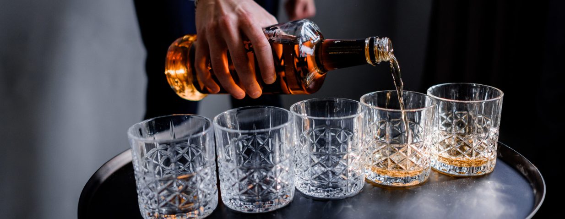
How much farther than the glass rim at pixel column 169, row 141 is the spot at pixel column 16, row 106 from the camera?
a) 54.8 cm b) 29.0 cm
b) 29.0 cm
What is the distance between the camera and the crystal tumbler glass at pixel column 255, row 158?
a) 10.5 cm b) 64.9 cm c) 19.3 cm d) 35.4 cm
b) 64.9 cm
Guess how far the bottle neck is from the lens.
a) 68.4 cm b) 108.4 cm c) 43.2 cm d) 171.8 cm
a) 68.4 cm
